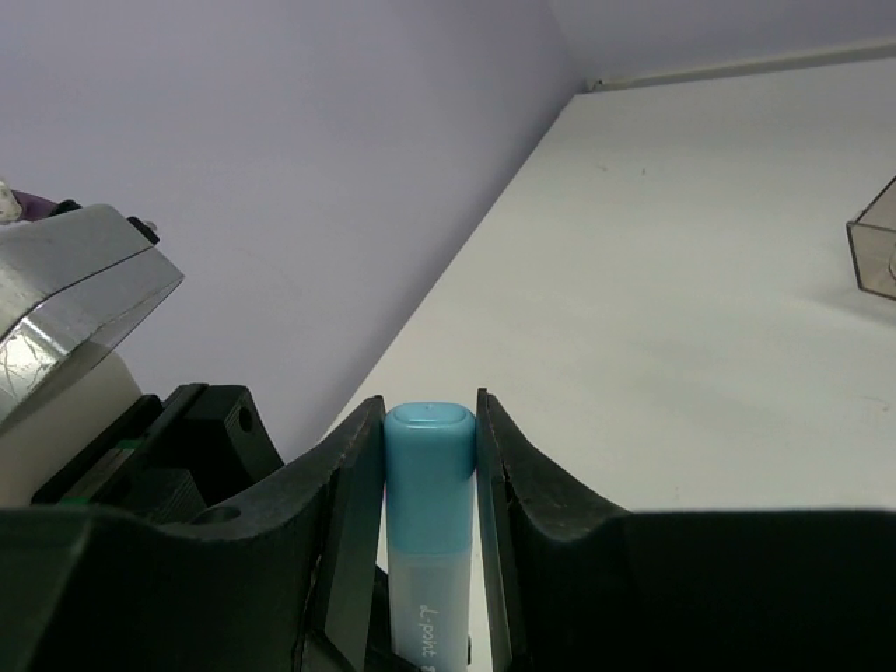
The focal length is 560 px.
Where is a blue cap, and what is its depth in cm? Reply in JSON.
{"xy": [430, 437], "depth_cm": 13.5}
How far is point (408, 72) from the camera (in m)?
0.602
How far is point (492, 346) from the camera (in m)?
0.543
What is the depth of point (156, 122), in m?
0.476
